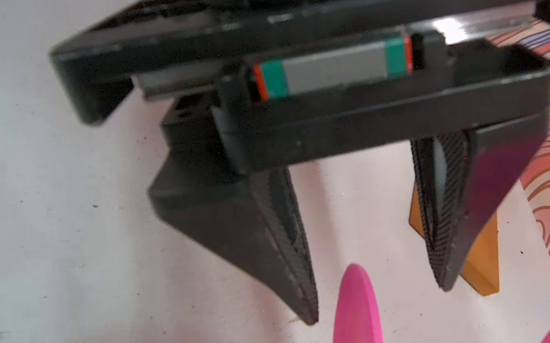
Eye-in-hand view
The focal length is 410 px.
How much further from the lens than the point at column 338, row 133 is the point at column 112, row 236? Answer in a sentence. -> Relative to the camera, the point at column 112, row 236 is deeper than the point at column 338, row 133 by 13.1 centimeters.
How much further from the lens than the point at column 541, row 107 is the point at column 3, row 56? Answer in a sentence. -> Relative to the camera, the point at column 3, row 56 is deeper than the point at column 541, row 107 by 13.9 centimeters.
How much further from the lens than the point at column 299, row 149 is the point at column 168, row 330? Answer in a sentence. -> Relative to the camera, the point at column 168, row 330 is deeper than the point at column 299, row 149 by 12.6 centimeters.
